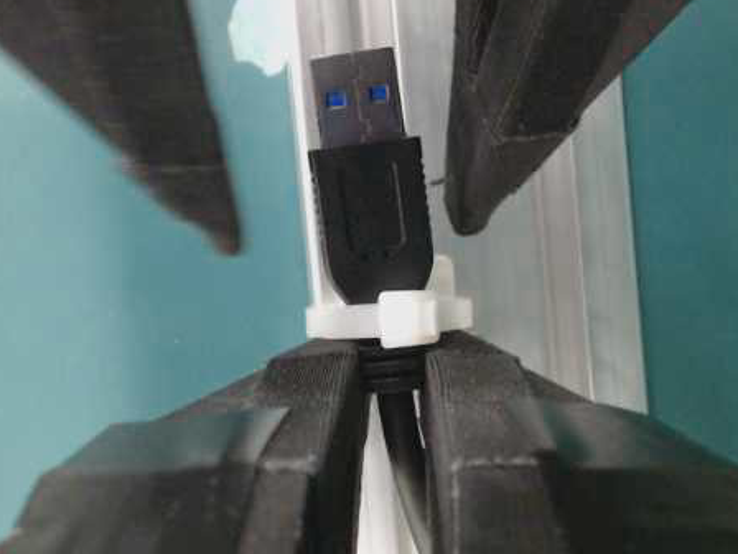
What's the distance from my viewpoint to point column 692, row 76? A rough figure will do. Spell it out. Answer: Two hundred twenty-three millimetres
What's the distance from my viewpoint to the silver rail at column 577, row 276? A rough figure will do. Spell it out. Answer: One hundred ninety-nine millimetres
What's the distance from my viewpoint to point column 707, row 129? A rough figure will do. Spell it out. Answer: Two hundred twenty-three millimetres
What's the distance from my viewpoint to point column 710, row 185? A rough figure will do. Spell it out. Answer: Two hundred twenty-four millimetres
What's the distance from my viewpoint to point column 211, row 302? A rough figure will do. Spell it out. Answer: Two hundred seventeen millimetres
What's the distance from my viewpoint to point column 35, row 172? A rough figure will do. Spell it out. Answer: Two hundred fourteen millimetres
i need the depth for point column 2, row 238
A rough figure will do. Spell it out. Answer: Two hundred fourteen millimetres
